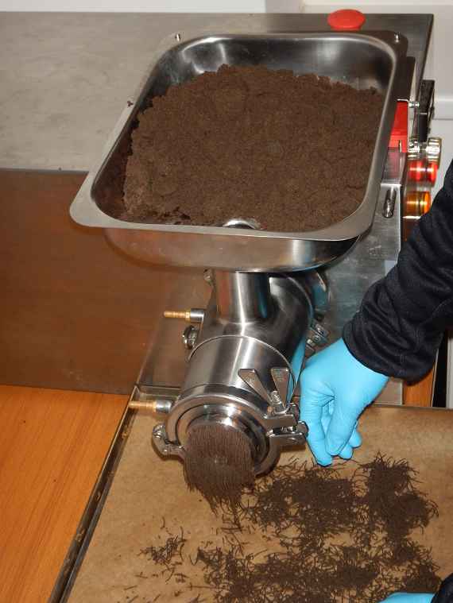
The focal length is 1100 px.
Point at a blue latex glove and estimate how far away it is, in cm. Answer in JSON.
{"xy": [335, 400], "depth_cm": 120.9}
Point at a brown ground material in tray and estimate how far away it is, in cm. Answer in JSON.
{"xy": [252, 151], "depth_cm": 110.1}
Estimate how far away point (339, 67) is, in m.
1.215
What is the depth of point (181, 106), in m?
1.150
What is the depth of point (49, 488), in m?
1.375
